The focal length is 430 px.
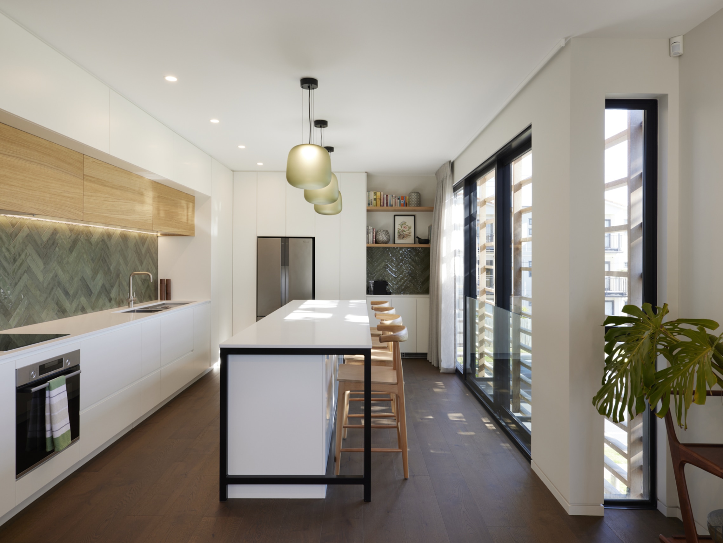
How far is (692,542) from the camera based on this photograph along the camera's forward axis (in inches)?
68.9

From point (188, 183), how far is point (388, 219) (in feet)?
9.51

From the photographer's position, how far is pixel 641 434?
246 centimetres

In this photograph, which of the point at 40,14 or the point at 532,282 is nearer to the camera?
the point at 40,14

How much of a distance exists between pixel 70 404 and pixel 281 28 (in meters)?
2.52

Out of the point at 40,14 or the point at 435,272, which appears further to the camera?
the point at 435,272

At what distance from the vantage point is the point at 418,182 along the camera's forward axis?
6.44m

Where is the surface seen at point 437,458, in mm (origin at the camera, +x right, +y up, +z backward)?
(531, -1298, -2973)

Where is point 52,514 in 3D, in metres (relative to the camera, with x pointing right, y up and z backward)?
(-1.64, -1.29, -2.32)

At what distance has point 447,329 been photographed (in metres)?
5.38

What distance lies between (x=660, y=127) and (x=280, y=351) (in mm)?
2486

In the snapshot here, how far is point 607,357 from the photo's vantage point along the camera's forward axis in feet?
7.45

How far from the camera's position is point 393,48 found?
2.50 metres

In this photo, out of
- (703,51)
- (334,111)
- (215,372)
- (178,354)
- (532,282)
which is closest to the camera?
(703,51)

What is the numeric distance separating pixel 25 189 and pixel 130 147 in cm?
102

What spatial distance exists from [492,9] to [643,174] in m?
1.27

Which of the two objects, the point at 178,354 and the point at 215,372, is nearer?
the point at 178,354

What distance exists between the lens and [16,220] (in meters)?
3.03

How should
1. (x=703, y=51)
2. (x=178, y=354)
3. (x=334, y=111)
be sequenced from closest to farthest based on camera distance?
(x=703, y=51), (x=334, y=111), (x=178, y=354)

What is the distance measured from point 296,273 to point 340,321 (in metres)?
2.90

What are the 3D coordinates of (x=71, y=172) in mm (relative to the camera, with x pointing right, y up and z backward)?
(-1981, 680, -2989)

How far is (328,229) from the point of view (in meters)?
6.01

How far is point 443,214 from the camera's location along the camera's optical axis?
213 inches
